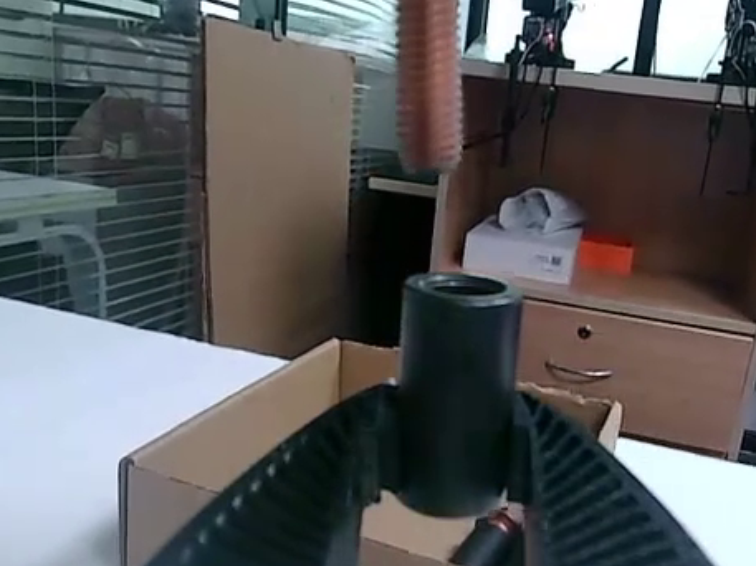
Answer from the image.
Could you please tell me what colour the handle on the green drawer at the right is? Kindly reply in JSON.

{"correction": "The drawer is not green; it is a brown wood colour.", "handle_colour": "silver"}

What's the end-to-end length of the upright black sleeve located at x=460, y=391? Reply in plain English.

It's about 0.041m long.

Please give distance of the upright black sleeve located at x=460, y=391 from the box located at x=205, y=452. Reply in plain English.

Just about 0.214m.

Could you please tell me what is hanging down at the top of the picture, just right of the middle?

It is a reddish-brown rod with a ridged, thread-like surface.

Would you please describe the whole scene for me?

A black ribbed gripper holds a dark hollow cylinder above a white table, with an open cardboard box just beyond it. Behind the table are window blinds, a tall sheet of cardboard and a wooden cabinet with a drawer. A white box and an orange item sit on the cabinet's shelf.

